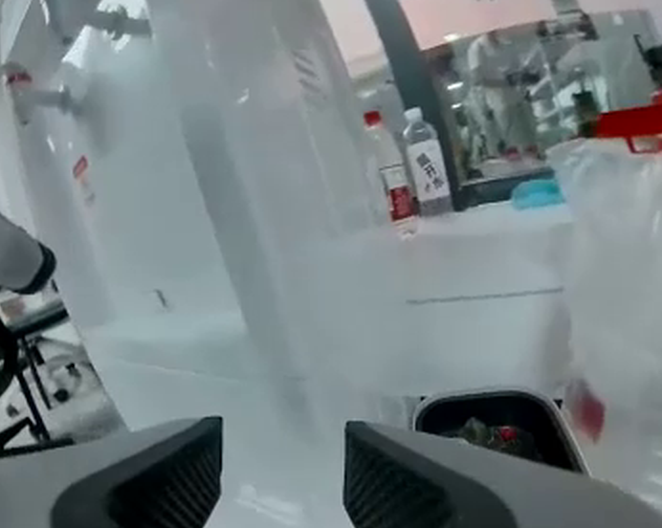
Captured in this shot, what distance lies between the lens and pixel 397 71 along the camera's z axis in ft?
1.928

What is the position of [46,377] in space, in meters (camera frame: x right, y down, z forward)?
(-1.274, 0.511, 0.875)

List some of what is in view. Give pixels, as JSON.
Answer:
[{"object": "dispenser", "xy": [232, 186]}]

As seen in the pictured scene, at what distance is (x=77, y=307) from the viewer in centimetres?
23.3

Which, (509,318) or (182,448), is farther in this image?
(509,318)

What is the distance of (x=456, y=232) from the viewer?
0.460 meters

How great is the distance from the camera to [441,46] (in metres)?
0.677

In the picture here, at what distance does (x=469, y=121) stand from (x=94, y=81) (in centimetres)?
81.4

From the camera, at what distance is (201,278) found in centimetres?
17.2

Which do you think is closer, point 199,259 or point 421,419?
point 199,259

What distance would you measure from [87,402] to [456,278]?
1336 millimetres

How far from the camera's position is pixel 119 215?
0.190 meters

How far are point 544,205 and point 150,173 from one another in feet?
2.048

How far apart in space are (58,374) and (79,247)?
1.655 meters

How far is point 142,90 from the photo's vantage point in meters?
0.147

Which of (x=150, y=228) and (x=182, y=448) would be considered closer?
(x=182, y=448)

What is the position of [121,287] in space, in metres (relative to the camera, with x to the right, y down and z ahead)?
(-0.190, 0.020, 0.222)

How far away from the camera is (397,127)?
550 mm
